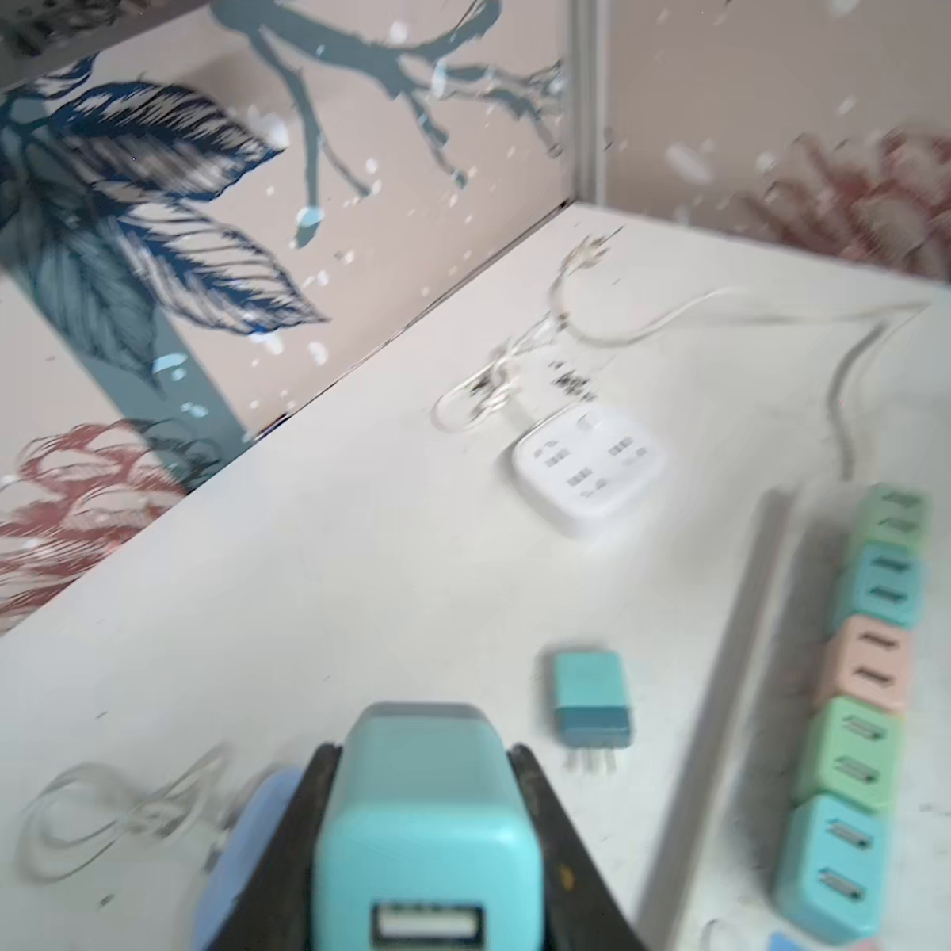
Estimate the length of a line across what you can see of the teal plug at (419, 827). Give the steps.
Physical size ≈ 2.5 cm
Opposite edges: (321, 827), (533, 827)
Size in pixels = 533 - 321 = 212 px
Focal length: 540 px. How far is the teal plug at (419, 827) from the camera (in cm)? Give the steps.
Distance = focal length * physical size / size in pixels = 540 * 2.5 / 212 = 6.4 cm
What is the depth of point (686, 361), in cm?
49.8
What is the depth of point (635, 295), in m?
0.58
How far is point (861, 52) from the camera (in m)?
0.47
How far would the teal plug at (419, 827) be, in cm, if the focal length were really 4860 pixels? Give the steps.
Distance = focal length * physical size / size in pixels = 4860 * 2.5 / 212 = 57.3 cm
